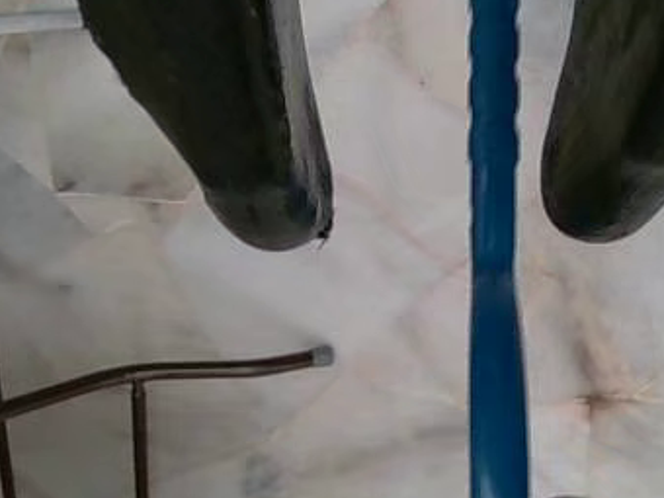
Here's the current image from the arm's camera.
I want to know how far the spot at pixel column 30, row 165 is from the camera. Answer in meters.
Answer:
about 0.998 meters
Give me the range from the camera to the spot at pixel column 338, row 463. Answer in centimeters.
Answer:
about 98.1 centimeters
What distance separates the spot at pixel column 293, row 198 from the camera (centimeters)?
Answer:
about 8.5 centimeters
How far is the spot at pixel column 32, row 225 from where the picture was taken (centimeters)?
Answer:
about 103.2 centimeters
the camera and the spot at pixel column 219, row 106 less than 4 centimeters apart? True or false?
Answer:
false
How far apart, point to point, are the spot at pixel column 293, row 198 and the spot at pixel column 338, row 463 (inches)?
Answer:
about 37.0 inches
